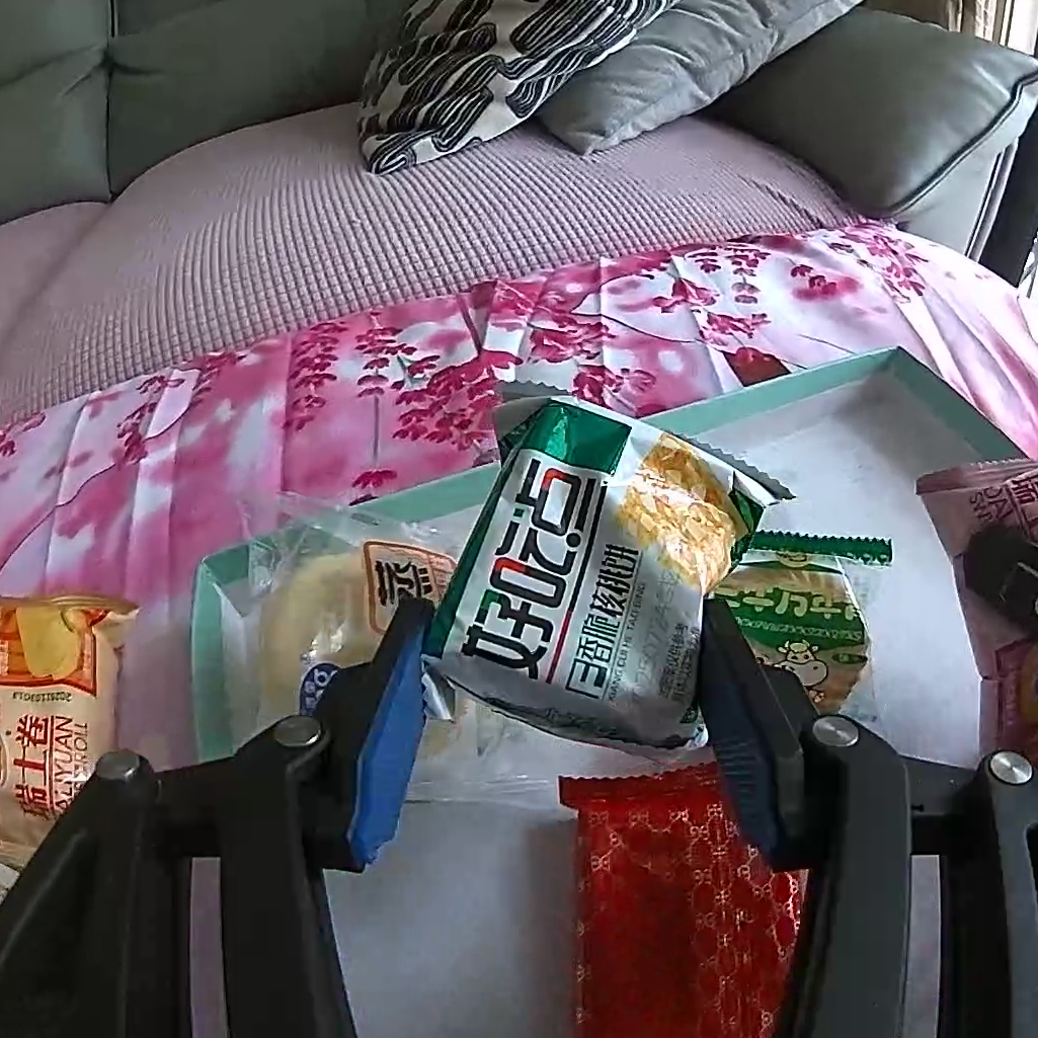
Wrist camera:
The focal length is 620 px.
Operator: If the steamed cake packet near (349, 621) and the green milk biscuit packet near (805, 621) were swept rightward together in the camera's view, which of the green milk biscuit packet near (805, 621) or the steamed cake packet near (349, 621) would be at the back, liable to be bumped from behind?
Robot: The steamed cake packet
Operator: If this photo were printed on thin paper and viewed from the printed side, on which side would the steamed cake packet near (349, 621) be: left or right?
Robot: Left
